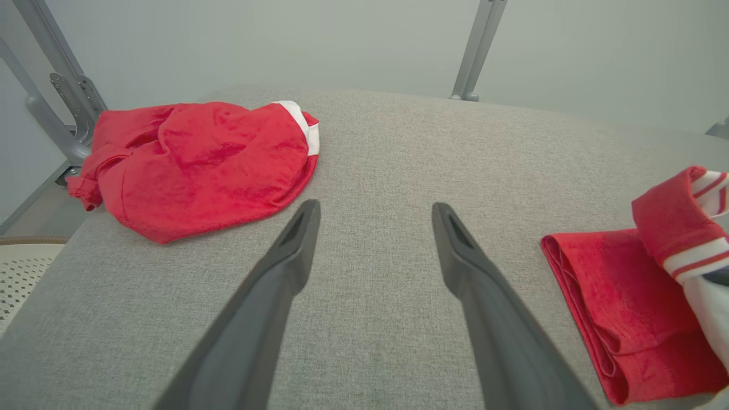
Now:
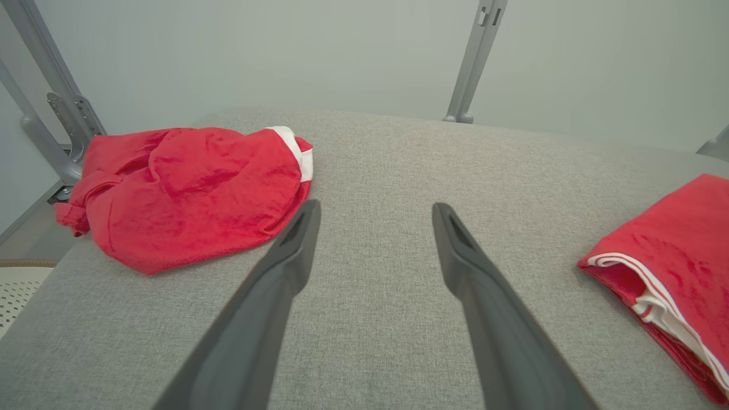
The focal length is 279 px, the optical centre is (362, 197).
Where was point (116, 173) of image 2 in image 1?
[126, 146]
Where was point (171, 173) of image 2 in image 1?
[180, 146]
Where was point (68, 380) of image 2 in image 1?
[88, 342]
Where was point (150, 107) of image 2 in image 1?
[153, 87]
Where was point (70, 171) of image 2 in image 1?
[77, 151]
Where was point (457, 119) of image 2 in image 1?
[462, 98]
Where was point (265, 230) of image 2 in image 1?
[274, 201]
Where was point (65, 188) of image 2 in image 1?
[72, 168]
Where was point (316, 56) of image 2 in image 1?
[319, 33]
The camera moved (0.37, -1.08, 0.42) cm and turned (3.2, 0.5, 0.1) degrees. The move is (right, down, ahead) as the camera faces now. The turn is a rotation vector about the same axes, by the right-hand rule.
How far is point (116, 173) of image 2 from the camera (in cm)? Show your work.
Same point in image 1: (126, 146)
Lens distortion: too large to triangulate
Depth by eye ≈ 25.7 cm
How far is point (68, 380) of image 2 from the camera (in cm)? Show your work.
Same point in image 1: (88, 342)
Lens distortion: too large to triangulate
Depth by eye ≈ 16.8 cm
